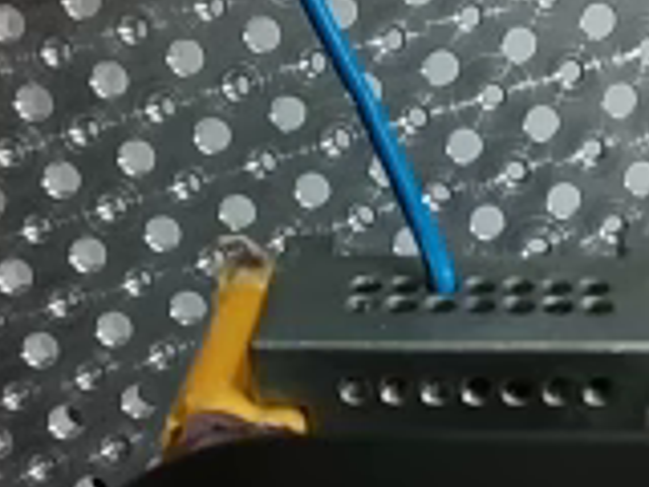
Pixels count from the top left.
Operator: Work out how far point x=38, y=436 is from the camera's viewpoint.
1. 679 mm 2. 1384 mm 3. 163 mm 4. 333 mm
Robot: 4.
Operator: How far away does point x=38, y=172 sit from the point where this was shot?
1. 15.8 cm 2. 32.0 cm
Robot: 2.
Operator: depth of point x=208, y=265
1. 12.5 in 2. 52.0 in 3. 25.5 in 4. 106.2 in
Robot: 1.
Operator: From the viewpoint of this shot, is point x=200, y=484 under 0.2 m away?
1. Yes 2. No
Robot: 1.
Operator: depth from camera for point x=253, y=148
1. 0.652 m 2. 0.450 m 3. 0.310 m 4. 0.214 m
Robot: 3.
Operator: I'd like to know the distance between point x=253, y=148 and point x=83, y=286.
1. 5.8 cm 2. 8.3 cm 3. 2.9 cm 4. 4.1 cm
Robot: 1.
